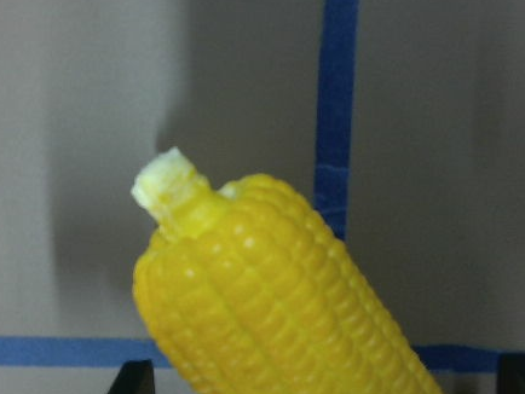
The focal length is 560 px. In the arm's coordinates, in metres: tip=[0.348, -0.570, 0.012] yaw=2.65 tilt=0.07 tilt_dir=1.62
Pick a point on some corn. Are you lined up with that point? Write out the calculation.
Corn: pixel (254, 300)
Where the gripper would land: (321, 369)
Offset right in the image ≈ -0.018 m
Offset up in the image ≈ 0.037 m
Image right, in the arm's axes = (cos(yaw), sin(yaw)) = (cos(2.65), sin(2.65)) = (-0.882, 0.472)
Image up, in the arm's axes = (-sin(yaw), cos(yaw)) = (-0.472, -0.882)
Move = offset right × image right + offset up × image up = -0.018 × (-0.882, 0.472) + 0.037 × (-0.472, -0.882) = (-0.002, -0.041) m
Target = tip + move = (0.348, -0.570) + (-0.002, -0.041) = (0.346, -0.611) m
Length of the move = √((-0.002)² + (-0.041)²) = 0.041 m
Lined up (within 0.02 m)? 0.041 ≥ 0.02, so no
